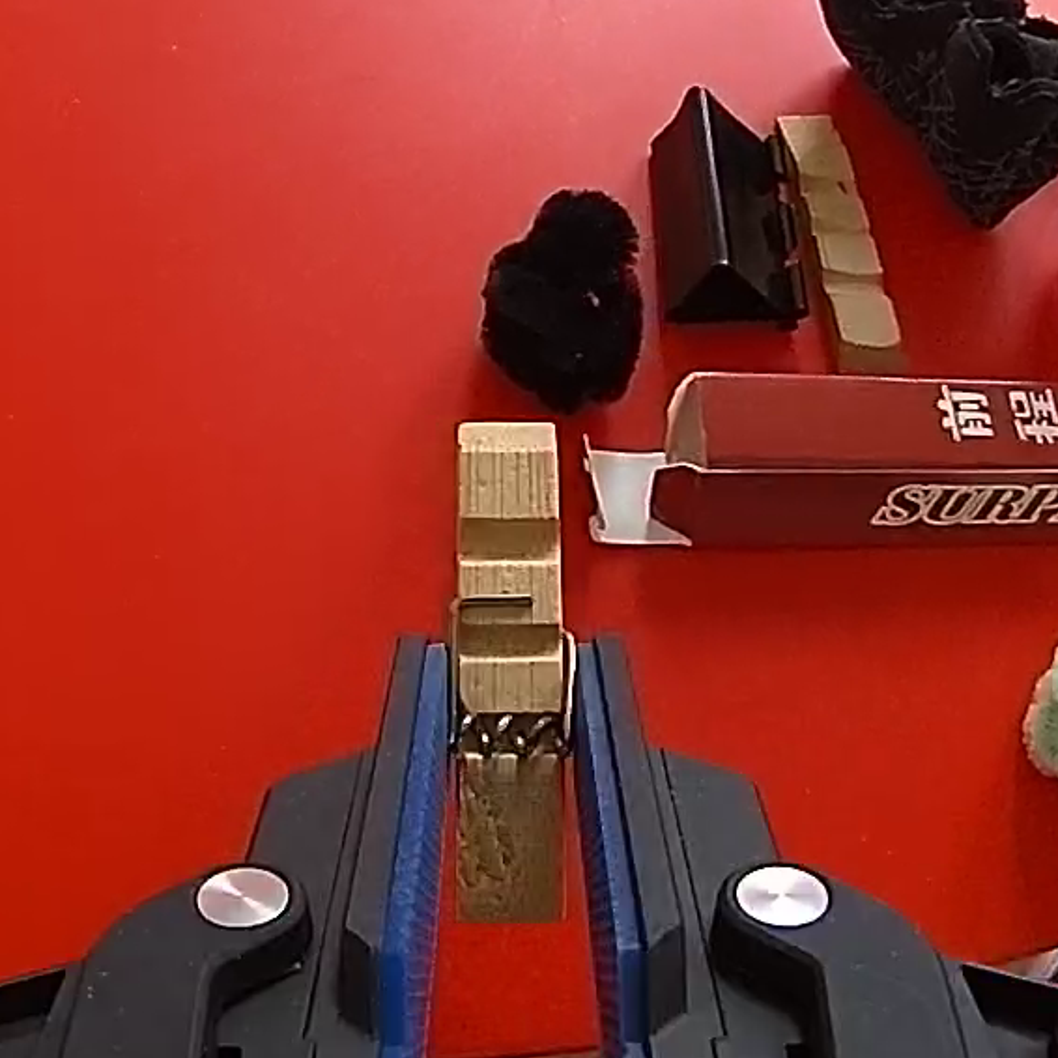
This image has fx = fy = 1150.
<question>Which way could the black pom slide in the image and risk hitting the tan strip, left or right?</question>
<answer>right</answer>
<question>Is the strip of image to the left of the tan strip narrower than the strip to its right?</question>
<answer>no</answer>
